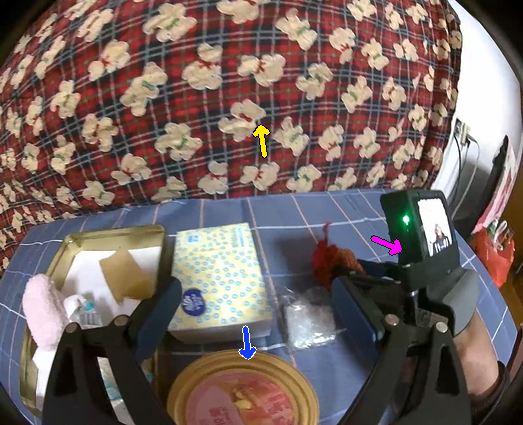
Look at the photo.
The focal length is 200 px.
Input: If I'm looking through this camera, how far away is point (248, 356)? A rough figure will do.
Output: 13 cm.
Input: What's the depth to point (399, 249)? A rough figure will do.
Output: 12 cm.
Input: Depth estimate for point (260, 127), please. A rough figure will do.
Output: 31 cm.
